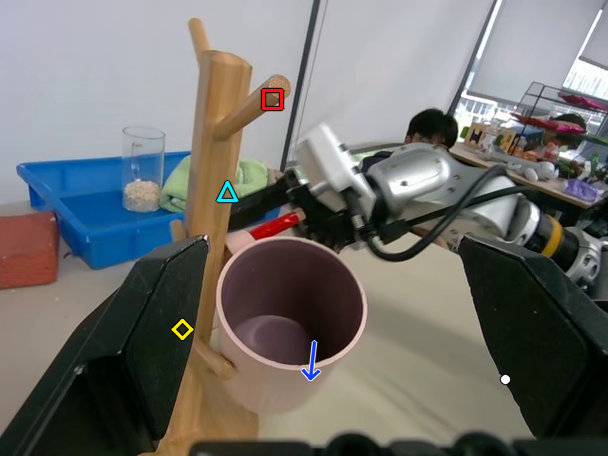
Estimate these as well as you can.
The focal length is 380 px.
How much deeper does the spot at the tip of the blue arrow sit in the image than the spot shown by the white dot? Roughly 11.5cm
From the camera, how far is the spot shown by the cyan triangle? Roughly 20.2cm
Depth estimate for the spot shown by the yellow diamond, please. Roughly 8.3cm
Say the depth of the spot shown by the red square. Roughly 15.9cm
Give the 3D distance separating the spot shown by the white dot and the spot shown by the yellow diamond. Roughly 7.3cm
